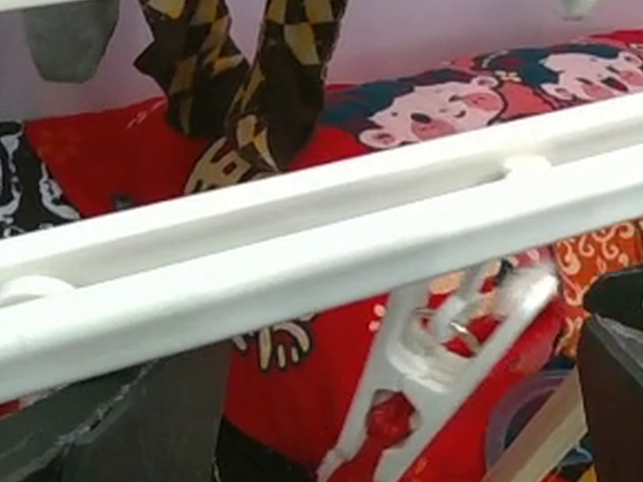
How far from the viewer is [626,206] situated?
0.128 metres

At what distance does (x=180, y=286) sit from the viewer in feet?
0.359

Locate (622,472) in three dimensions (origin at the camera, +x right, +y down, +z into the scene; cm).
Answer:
(4.2, 3.3, 11.8)

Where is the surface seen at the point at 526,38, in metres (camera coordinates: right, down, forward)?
(0.212, -0.209, 0.868)

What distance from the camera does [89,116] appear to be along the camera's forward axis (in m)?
0.774

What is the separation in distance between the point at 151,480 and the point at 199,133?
54.6 centimetres

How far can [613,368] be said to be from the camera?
12.4 centimetres

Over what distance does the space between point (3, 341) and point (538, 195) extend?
72mm

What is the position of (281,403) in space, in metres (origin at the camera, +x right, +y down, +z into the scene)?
(-0.024, 0.103, 0.553)

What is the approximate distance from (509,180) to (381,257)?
0.024m

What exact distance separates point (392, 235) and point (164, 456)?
0.041 m

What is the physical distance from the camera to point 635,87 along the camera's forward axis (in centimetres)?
71.3

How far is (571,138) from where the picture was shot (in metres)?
0.128

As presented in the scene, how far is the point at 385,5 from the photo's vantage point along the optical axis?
2.548ft

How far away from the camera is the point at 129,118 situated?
73.7 cm

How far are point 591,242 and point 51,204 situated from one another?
0.425m

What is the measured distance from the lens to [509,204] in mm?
121
